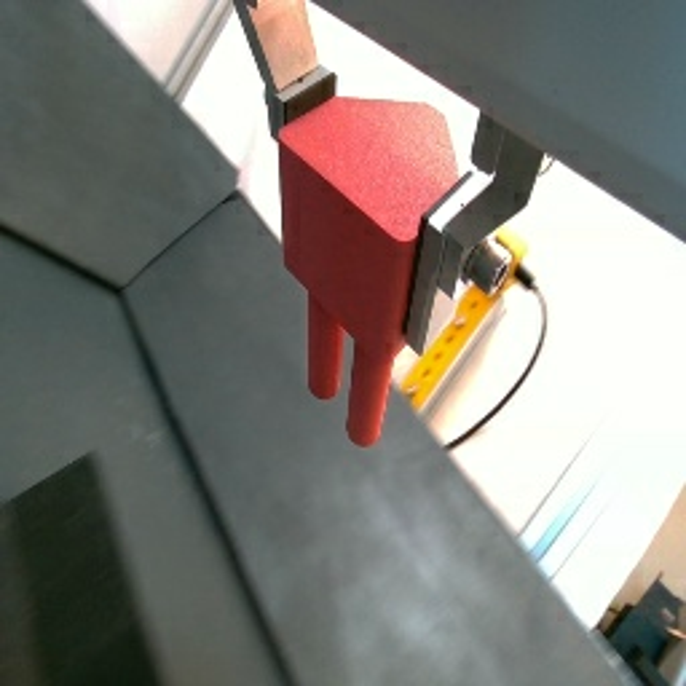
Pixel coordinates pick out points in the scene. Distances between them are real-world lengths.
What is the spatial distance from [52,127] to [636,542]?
2.062 ft

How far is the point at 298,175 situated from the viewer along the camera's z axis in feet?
0.419

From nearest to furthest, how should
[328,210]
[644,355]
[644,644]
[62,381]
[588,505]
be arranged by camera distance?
[328,210] < [62,381] < [588,505] < [644,355] < [644,644]

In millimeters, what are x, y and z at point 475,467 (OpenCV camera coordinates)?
(158, 102, 469)

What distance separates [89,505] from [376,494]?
0.719 ft

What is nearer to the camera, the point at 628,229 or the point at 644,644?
the point at 628,229

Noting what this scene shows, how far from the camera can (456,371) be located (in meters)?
0.493

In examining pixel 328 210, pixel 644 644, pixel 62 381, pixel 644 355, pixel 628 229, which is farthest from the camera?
pixel 644 644

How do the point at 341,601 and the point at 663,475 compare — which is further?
the point at 663,475

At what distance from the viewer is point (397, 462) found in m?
0.378

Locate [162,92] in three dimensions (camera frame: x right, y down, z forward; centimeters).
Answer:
(-21.3, -23.4, 51.2)

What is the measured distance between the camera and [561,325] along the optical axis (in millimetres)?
469

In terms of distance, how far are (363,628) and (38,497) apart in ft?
0.688

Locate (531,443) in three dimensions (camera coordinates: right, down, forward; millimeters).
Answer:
(212, 79, 450)

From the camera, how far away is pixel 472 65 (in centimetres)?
7.8

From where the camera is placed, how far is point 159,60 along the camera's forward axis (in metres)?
0.894

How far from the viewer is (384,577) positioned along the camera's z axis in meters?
0.316

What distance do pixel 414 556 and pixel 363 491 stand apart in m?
0.056

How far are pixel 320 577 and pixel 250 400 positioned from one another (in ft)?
0.467

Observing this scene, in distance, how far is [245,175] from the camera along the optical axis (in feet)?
2.417

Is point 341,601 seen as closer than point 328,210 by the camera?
No

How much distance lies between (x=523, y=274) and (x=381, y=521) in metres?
0.248

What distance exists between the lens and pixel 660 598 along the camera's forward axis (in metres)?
3.089
